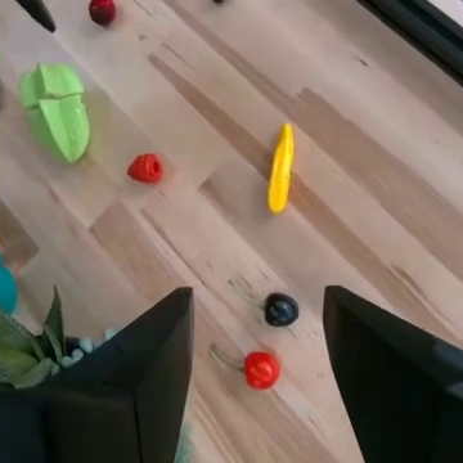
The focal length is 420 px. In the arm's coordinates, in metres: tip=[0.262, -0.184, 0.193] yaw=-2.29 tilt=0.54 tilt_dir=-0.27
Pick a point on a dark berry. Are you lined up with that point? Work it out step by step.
Dark berry: at (281, 304)
Spot straight below the gripper: (309, 291)
Error right in the image ≈ -0.019 m
Error up in the image ≈ -0.009 m
Image right, in the arm's axes = (cos(yaw), sin(yaw)) = (cos(-2.29), sin(-2.29)) = (-0.659, -0.752)
Image up, in the arm's axes = (-sin(yaw), cos(yaw)) = (0.752, -0.659)
Move = error right * image right + error up * image up = -0.019 * (-0.659, -0.752) + (-0.009) * (0.752, -0.659) = (0.006, 0.020) m
Goal = tip + move = (0.262, -0.184) + (0.006, 0.020) = (0.268, -0.164) m
Distance to move = sqrt(0.006^2 + 0.020^2) = 0.021 m
Lined up (within 0.02 m)? 0.021 >= 0.02, so no
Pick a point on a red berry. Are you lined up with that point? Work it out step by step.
Red berry: at (263, 371)
Spot straight below the gripper: (309, 291)
Error right in the image ≈ -0.033 m
Error up in the image ≈ -0.055 m
Image right, in the arm's axes = (cos(yaw), sin(yaw)) = (cos(-2.29), sin(-2.29)) = (-0.659, -0.752)
Image up, in the arm's axes = (-sin(yaw), cos(yaw)) = (0.752, -0.659)
Move = error right * image right + error up * image up = -0.033 * (-0.659, -0.752) + (-0.055) * (0.752, -0.659) = (-0.020, 0.061) m
Goal = tip + move = (0.262, -0.184) + (-0.020, 0.061) = (0.242, -0.123) m
Distance to move = sqrt((-0.020)^2 + 0.061^2) = 0.064 m
Lined up (within 0.02 m)? 0.064 >= 0.02, so no
